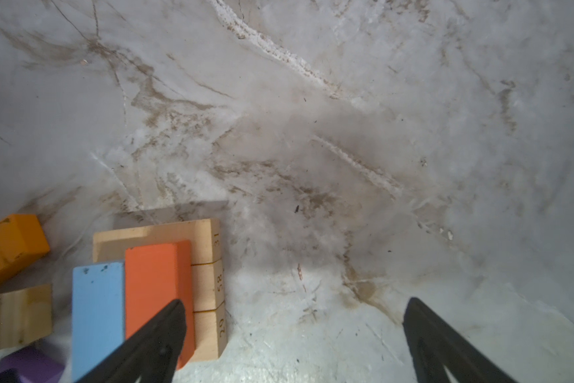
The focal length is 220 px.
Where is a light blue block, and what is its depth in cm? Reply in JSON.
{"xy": [98, 280], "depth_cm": 12.1}
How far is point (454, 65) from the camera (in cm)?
15.8
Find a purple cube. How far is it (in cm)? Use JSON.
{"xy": [38, 369], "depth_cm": 13.5}
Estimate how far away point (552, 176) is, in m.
0.146
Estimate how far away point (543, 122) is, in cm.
15.0
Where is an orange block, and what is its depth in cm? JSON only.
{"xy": [157, 264], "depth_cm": 12.0}
